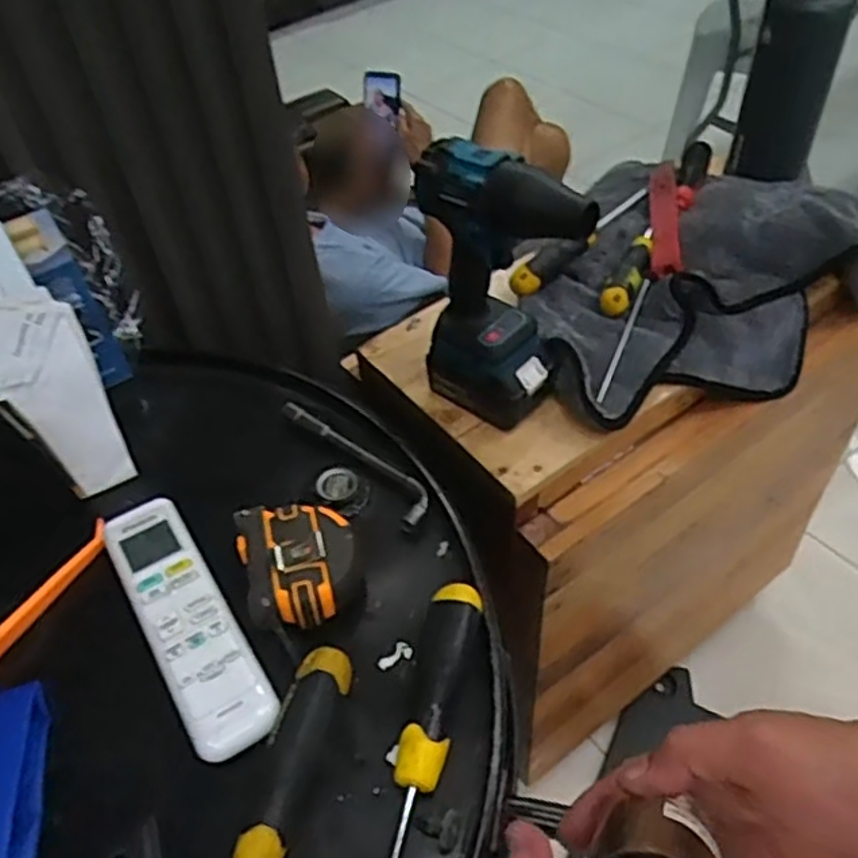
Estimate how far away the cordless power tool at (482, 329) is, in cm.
69.2
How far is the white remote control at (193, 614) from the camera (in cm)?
47.3
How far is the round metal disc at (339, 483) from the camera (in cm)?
55.1
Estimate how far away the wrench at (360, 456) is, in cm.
56.1
